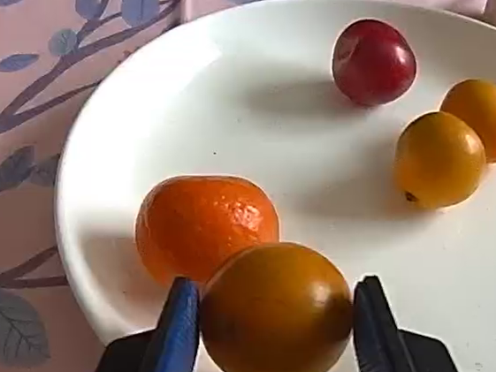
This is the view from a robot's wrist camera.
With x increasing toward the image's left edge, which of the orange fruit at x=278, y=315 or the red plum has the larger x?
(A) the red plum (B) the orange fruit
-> (B)
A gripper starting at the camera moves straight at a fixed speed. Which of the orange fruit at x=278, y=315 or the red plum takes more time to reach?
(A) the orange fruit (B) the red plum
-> (B)
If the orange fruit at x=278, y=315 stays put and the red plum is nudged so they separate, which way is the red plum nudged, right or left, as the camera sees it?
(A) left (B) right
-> (B)
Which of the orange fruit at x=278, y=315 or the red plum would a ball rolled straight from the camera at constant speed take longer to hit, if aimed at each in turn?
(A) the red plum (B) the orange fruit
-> (A)
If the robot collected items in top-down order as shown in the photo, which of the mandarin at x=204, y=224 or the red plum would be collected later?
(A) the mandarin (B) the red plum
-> (A)
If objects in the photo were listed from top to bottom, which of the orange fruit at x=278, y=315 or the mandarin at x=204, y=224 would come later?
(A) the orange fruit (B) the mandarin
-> (A)
